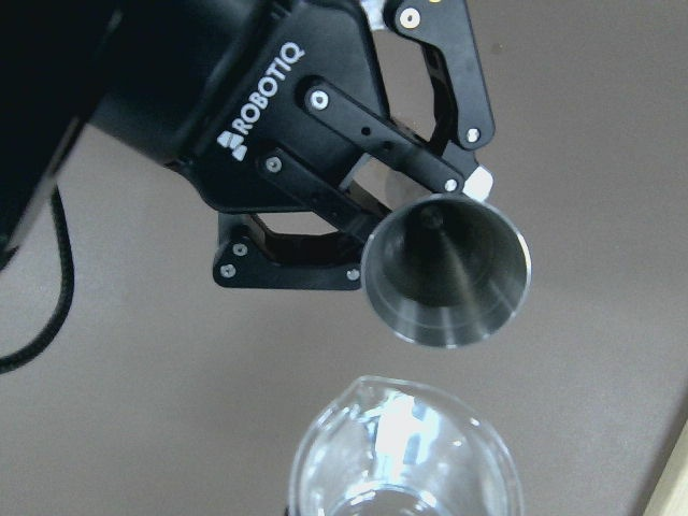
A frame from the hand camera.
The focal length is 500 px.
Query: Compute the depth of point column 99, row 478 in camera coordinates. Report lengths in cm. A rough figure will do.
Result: About 40 centimeters from the camera.
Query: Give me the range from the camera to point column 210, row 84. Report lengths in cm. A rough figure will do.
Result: 13 centimeters.
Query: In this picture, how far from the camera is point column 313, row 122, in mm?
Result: Roughly 151 millimeters.
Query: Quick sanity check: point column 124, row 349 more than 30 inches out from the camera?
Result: No.
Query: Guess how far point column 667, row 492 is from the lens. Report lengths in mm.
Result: I'd estimate 346 millimeters.
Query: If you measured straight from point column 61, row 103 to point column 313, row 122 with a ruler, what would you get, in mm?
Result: ~69 millimeters
